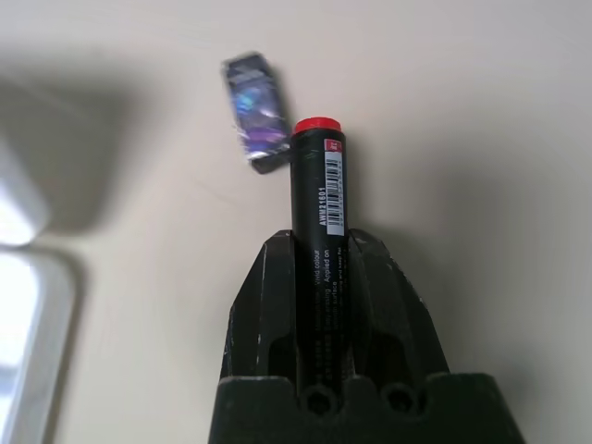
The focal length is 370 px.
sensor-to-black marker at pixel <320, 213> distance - 11.5 cm.
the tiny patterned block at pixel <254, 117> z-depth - 13.5 cm.
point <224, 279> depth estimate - 13.6 cm.
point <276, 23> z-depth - 15.0 cm.
